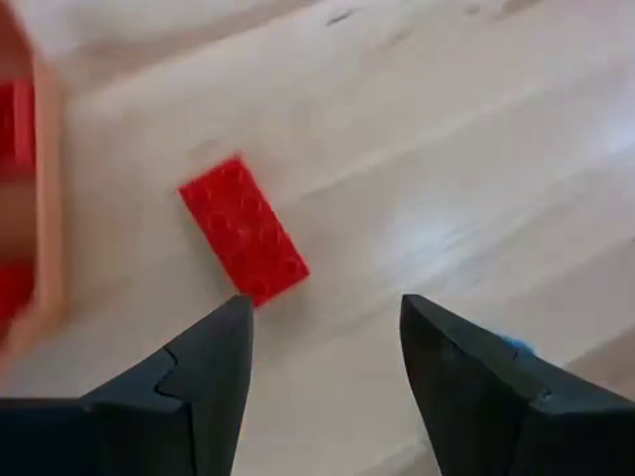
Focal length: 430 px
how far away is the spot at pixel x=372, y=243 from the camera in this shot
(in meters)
0.219 m

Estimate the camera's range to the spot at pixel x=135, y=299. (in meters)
0.199 m

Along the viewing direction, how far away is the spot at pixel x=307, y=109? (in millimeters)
218 mm

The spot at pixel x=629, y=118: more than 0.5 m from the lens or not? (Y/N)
N

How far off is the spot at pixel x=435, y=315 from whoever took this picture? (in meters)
0.094 m

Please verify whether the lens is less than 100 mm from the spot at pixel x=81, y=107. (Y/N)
N

